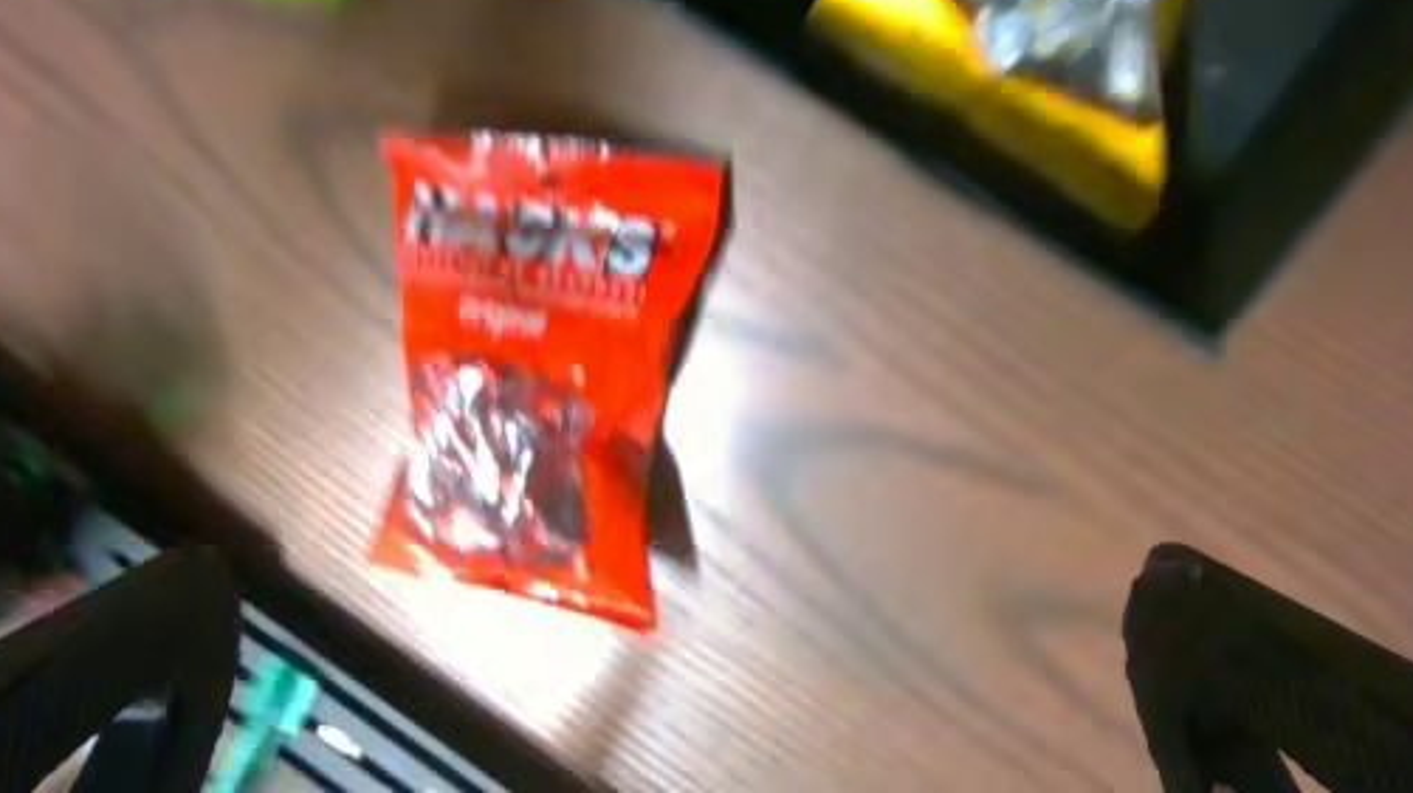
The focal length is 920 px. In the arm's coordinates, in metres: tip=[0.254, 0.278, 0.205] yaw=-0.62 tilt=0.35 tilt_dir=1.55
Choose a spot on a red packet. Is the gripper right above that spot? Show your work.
Red packet: at (557, 227)
Spot straight below the gripper: (812, 297)
Error right in the image ≈ -0.084 m
Error up in the image ≈ 0.023 m
Image right, in the arm's axes = (cos(yaw), sin(yaw)) = (cos(-0.62), sin(-0.62)) = (0.814, -0.581)
Image up, in the arm's axes = (-sin(yaw), cos(yaw)) = (0.581, 0.814)
Move = error right × image right + error up × image up = -0.084 × (0.814, -0.581) + 0.023 × (0.581, 0.814) = (-0.055, 0.068) m
New position = tip + move = (0.254, 0.278) + (-0.055, 0.068) = (0.199, 0.346) m
Length of the move = √((-0.055)² + 0.068²) = 0.087 m
Lined up (within 0.02 m)? 0.087 ≥ 0.02, so no
